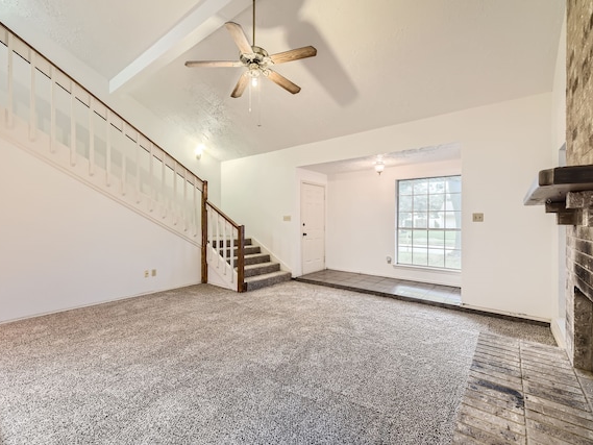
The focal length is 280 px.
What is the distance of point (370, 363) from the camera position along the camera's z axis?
8.02 feet

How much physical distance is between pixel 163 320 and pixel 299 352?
5.92 ft

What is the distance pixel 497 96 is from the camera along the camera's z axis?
350 cm

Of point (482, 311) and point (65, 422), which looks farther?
point (482, 311)

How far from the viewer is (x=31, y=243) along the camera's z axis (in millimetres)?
3312

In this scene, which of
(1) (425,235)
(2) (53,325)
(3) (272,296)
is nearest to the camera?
(2) (53,325)

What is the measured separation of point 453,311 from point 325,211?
3.30 m

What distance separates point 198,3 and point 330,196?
13.8 feet

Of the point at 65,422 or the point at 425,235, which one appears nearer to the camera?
the point at 65,422

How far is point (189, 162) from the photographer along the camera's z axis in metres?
6.30

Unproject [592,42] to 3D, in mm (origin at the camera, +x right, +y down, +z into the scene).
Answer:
(1598, -976, 1592)

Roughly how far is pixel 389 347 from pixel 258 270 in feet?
9.96

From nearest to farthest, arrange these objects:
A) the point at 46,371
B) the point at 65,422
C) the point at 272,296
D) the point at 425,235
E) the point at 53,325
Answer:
the point at 65,422 → the point at 46,371 → the point at 53,325 → the point at 272,296 → the point at 425,235

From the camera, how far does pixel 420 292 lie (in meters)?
4.52

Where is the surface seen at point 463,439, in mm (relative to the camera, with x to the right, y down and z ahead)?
(787, 1028, 1367)

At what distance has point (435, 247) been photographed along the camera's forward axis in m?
5.18

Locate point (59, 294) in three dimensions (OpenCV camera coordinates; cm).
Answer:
(-310, 94, 353)

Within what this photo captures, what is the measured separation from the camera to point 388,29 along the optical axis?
303 cm

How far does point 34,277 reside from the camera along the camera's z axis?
3.33m

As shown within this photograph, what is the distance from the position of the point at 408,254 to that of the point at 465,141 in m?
2.36

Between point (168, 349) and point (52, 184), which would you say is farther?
point (52, 184)

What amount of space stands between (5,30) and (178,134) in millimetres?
3011

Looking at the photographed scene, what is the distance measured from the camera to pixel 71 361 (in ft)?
7.67
